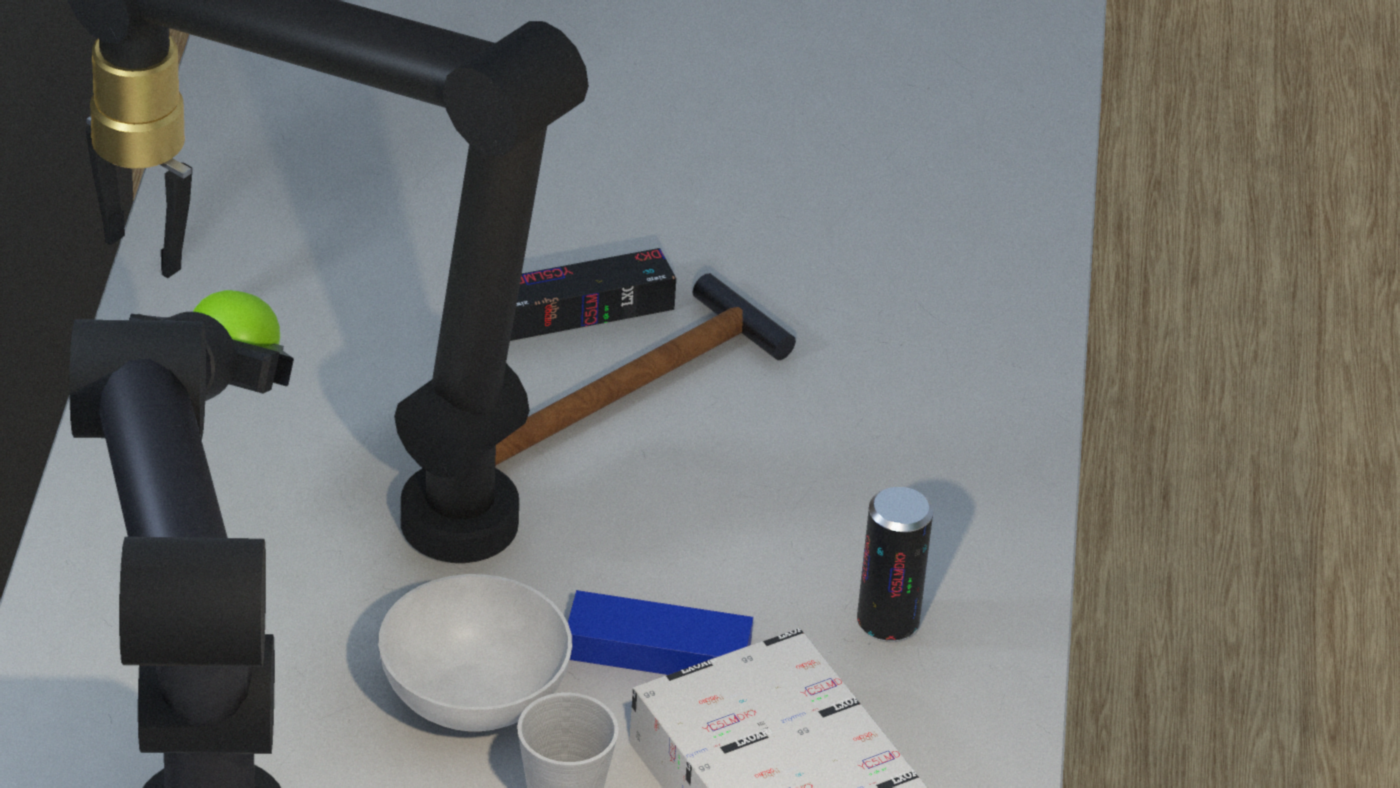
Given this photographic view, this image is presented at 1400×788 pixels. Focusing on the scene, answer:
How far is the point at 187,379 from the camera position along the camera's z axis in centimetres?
324.7

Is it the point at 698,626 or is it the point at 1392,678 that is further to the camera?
the point at 1392,678

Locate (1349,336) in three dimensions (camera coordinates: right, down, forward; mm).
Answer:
(763, -68, 4985)

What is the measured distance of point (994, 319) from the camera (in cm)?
386.7

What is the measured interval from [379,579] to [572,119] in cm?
66.1

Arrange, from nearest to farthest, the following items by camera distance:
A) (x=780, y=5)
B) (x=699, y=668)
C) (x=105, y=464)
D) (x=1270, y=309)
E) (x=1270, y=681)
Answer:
(x=699, y=668) < (x=105, y=464) < (x=780, y=5) < (x=1270, y=681) < (x=1270, y=309)

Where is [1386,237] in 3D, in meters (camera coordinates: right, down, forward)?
(0.830, -0.189, 5.130)

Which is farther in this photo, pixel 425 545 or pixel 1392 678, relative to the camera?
pixel 1392 678

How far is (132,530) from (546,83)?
0.478 metres

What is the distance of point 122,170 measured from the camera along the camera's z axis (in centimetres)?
481.6

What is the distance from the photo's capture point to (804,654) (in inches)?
135.20

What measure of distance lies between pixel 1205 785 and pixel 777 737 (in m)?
1.165

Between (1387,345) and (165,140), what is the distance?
1865 mm

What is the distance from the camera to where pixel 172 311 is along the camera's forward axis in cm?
381.2

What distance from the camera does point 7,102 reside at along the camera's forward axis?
4.168 meters

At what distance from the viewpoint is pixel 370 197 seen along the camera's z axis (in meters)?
3.951

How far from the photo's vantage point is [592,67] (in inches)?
162.24
